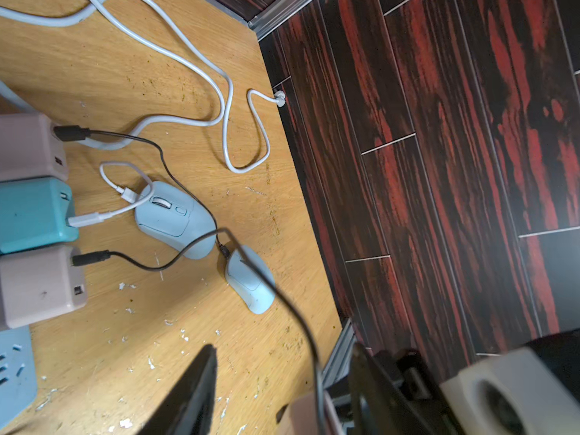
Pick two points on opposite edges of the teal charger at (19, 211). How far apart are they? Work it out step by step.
True span ~ 4.1 cm
Opposite edges: (14, 180), (26, 249)
Span in pixels = sqrt((26 - 14)**2 + (249 - 180)**2) = 70 px
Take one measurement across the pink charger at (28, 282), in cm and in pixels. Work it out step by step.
True span ~ 4.0 cm
Opposite edges: (22, 251), (37, 321)
Span in pixels = sqrt((37 - 22)**2 + (321 - 251)**2) = 72 px
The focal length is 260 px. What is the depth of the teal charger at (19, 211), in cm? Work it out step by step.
Depth = focal length * true span / span in pixels = 260 * 4.1 / 70 = 15.2 cm
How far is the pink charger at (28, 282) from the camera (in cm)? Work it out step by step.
Depth = focal length * true span / span in pixels = 260 * 4.0 / 72 = 14.4 cm
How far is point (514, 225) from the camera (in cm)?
46.6
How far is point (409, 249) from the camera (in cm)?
56.2
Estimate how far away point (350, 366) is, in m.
0.095
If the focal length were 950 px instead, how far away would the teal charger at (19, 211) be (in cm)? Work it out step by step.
Depth = focal length * true span / span in pixels = 950 * 4.1 / 70 = 55.6 cm
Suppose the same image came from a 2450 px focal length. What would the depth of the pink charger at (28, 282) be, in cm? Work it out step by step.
Depth = focal length * true span / span in pixels = 2450 * 4.0 / 72 = 136.1 cm
